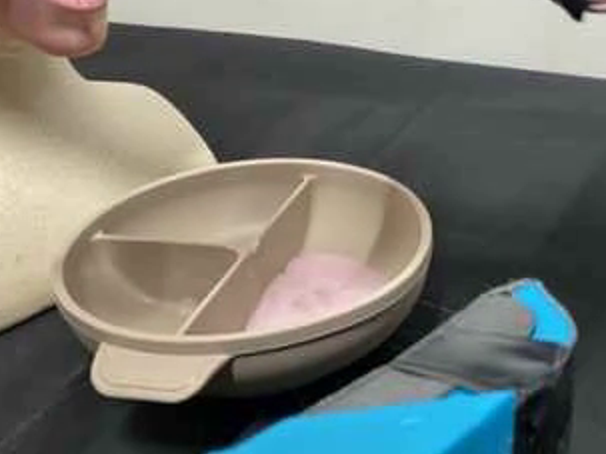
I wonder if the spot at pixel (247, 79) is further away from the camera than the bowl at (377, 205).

yes

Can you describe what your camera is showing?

A beige bowl split into three sections, one with something pale pink in it, sits on a black surface beside a rounded cream object and a blue and grey object.

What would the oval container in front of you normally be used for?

It is normally used for serving or keeping different foods apart.

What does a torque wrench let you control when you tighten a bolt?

It lets you control how much turning force is applied to the bolt.

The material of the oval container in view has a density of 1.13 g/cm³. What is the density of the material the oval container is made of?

Its density is 1.13 g/cm³.

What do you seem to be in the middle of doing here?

Possibly handling a divided dish

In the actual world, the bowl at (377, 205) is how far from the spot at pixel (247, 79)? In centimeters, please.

26.4 cm

